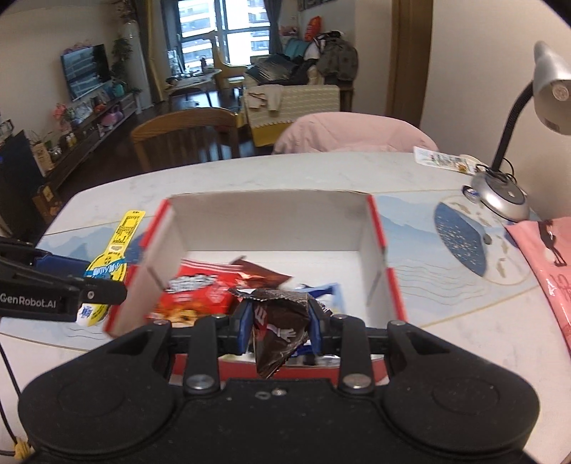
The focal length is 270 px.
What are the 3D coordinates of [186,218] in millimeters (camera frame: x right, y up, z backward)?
(-136, 35, -366)

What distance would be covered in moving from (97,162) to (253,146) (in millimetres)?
2003

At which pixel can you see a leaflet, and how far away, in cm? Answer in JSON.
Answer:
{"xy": [442, 160], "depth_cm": 57.9}

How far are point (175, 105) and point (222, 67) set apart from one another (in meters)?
1.021

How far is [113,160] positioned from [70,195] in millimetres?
667

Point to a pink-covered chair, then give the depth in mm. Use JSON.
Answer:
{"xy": [353, 135], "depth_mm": 717}

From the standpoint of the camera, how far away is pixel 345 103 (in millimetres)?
1798

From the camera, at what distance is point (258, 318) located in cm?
12.7

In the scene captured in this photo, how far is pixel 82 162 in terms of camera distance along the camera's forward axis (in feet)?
8.029

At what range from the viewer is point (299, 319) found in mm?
124

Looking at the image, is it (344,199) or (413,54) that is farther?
(413,54)

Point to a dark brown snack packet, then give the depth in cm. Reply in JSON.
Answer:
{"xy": [278, 321], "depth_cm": 12.5}

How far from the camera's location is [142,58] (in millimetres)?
3230

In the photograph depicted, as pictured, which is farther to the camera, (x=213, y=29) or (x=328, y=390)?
(x=213, y=29)

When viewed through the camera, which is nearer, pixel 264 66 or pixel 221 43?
pixel 264 66

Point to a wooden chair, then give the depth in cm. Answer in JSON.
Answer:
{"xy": [186, 139], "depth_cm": 98.8}

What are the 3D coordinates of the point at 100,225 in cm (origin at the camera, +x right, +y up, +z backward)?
(-39.7, 4.0, -48.6)

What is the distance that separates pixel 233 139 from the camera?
37.06 inches

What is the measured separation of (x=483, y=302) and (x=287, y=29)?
189.71 inches

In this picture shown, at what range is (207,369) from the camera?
61mm

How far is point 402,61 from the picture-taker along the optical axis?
1.585 metres
